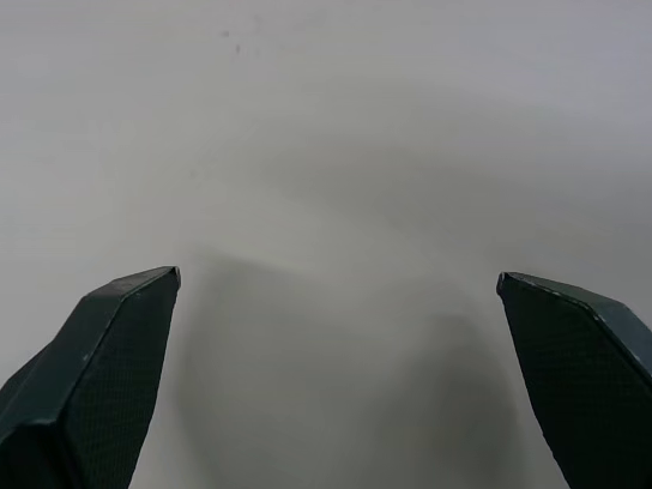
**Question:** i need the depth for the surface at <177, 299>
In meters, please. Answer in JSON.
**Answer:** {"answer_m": 0.125}

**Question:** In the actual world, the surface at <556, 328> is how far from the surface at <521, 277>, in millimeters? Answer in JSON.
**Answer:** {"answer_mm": 15}

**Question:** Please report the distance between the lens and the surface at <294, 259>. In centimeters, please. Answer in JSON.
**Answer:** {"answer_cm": 11.5}

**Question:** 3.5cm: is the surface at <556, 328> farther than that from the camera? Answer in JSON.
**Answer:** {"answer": true}

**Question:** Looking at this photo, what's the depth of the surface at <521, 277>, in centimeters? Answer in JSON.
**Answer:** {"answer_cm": 9.2}

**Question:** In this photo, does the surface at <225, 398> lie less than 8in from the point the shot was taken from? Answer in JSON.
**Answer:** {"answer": true}

